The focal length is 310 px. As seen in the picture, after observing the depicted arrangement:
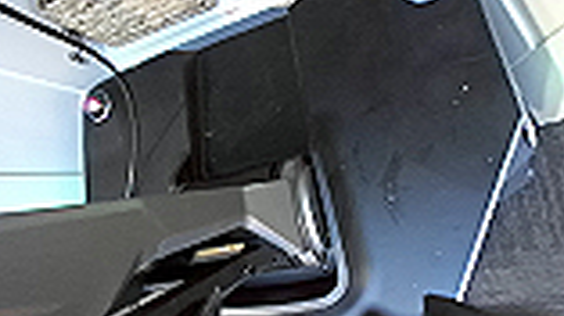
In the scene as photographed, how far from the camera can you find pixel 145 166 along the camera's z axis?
50.6 cm

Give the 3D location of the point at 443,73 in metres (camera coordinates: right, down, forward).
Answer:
(0.193, -0.101, 0.379)

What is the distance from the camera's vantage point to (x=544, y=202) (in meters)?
0.574

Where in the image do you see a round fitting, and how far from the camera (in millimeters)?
(95,105), 542 millimeters

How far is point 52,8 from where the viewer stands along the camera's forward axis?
597mm

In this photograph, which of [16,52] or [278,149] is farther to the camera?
[16,52]

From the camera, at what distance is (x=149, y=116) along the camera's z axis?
0.521m

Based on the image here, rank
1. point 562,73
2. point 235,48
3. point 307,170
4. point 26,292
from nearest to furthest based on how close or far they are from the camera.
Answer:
1. point 26,292
2. point 307,170
3. point 562,73
4. point 235,48

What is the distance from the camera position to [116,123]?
1.770ft

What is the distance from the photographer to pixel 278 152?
1.503 feet

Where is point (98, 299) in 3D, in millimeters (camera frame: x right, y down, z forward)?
(-67, 52, 112)

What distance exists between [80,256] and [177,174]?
36.7 cm

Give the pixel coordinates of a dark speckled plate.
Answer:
(400, 120)

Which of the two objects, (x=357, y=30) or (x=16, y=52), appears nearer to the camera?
(x=357, y=30)

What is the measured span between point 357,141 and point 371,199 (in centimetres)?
7.4

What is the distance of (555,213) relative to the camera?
1.866 ft

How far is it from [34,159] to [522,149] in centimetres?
76.5

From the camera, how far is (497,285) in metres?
0.592

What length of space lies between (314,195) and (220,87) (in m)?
0.275
